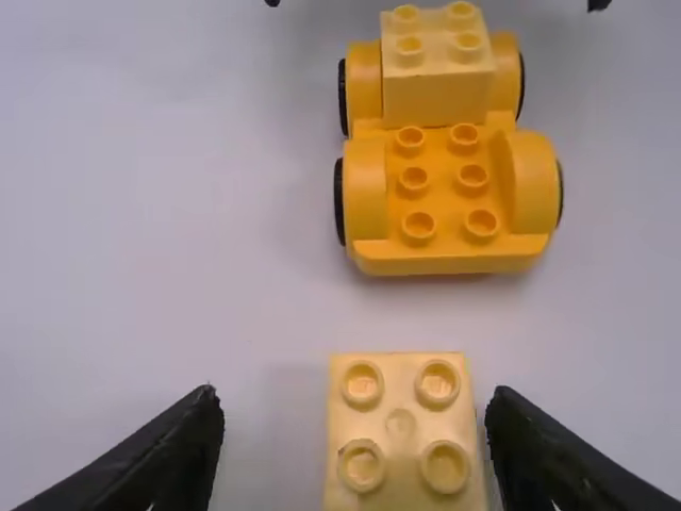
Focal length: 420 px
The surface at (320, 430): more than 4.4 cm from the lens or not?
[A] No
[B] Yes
B
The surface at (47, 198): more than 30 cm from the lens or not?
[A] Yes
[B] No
B
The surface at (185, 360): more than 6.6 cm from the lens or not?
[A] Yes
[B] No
A
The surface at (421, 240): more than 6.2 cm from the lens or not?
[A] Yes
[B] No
A
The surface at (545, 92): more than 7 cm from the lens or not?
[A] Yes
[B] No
A
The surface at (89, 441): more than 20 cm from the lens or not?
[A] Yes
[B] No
B
